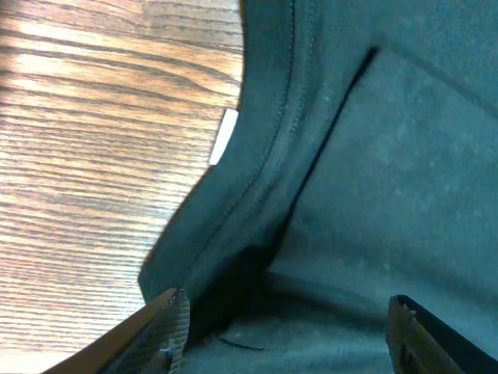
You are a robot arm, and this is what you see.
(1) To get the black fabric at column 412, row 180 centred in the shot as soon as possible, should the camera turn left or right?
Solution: right
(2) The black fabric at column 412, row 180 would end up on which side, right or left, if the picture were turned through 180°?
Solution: left
